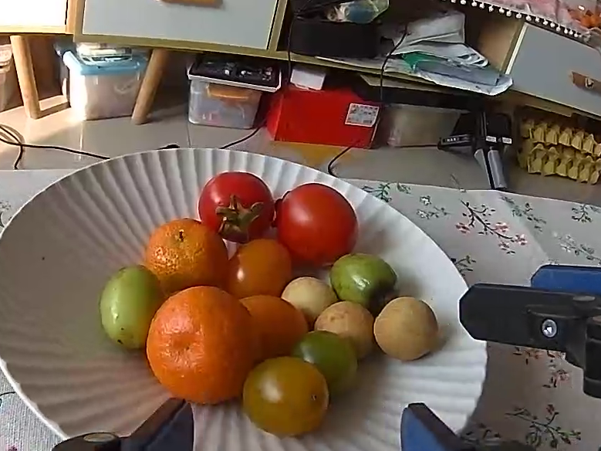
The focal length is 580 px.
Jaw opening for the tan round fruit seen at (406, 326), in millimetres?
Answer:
26 millimetres.
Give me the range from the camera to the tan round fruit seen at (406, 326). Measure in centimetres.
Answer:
22.5 centimetres.
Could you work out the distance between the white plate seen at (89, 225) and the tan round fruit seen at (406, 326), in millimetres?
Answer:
148 millimetres.
